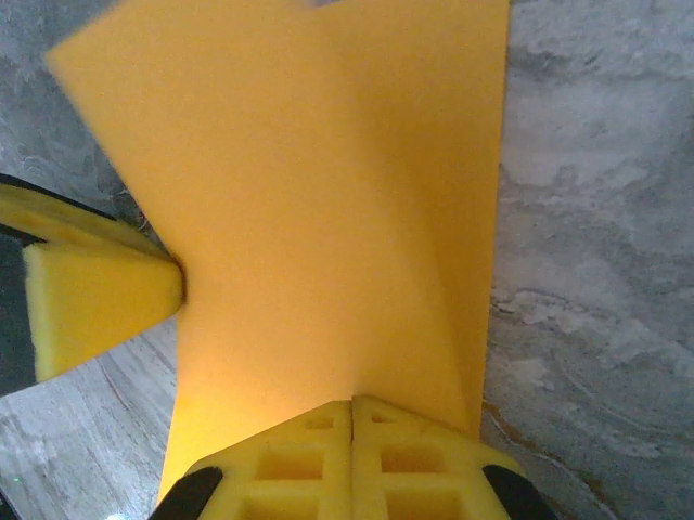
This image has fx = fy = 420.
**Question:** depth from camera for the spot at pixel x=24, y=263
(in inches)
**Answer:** I'd estimate 3.7 inches.

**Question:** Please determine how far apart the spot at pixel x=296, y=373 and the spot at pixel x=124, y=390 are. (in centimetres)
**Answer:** I get 10.6 centimetres.

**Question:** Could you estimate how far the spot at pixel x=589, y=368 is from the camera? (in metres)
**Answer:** Roughly 0.065 metres.

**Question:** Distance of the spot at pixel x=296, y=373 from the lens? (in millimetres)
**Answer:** The depth is 103 millimetres.

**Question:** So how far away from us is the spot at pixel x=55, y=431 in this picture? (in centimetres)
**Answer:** It's about 23.4 centimetres away.

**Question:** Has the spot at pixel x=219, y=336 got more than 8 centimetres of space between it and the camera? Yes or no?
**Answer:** yes

